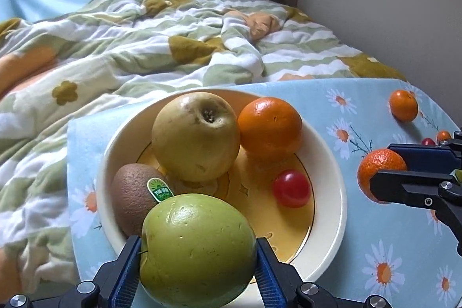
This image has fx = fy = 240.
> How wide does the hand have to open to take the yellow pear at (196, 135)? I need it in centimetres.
6.8 cm
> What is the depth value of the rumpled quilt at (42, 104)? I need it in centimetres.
Roughly 46.8 cm from the viewpoint.
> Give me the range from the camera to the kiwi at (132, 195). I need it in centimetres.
It's 15.3 cm away.
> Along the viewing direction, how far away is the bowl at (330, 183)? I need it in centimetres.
Approximately 18.8 cm.
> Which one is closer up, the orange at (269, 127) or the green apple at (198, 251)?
The green apple is nearer the lens.
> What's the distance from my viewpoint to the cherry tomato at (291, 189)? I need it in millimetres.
Roughly 181 mm from the viewpoint.
